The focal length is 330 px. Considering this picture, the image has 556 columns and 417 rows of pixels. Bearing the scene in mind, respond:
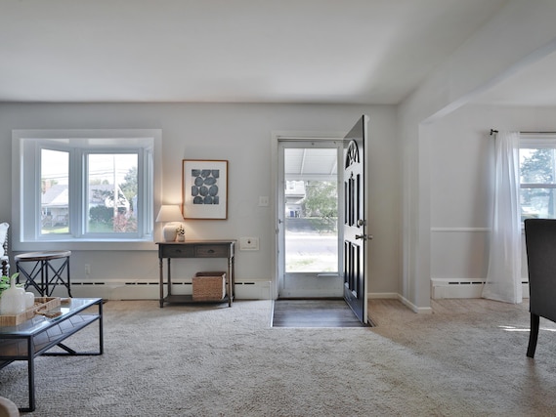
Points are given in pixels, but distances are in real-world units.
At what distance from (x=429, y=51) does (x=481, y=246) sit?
2.63m

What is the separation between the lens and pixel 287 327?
3.15 m

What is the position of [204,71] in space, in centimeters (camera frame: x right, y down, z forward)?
(-69, -128, 314)

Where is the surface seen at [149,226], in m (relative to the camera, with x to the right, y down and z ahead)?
(-1.68, 0.23, 4.37)

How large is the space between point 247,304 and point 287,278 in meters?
0.65

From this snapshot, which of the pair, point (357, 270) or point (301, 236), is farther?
point (301, 236)

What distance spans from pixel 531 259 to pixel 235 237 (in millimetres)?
2908

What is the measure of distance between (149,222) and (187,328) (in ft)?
5.82

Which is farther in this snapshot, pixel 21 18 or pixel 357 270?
pixel 357 270

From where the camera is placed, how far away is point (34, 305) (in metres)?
2.27

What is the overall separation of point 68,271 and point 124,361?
1.92 m

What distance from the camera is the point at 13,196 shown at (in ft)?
13.2

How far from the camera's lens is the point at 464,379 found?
217 centimetres

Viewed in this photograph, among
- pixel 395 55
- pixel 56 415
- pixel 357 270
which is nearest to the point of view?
pixel 56 415

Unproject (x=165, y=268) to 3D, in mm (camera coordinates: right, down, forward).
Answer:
(-1375, 731, 4100)

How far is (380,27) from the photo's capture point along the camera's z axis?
7.72ft

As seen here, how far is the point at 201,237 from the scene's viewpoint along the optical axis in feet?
13.5

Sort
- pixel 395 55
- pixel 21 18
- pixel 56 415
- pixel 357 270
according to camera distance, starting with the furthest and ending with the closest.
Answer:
pixel 357 270
pixel 395 55
pixel 21 18
pixel 56 415

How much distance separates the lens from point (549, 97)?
3.78 metres

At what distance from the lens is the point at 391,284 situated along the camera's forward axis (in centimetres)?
413

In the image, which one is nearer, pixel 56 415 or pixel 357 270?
pixel 56 415

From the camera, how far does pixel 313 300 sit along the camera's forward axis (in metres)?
4.15

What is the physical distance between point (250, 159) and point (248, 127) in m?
0.40
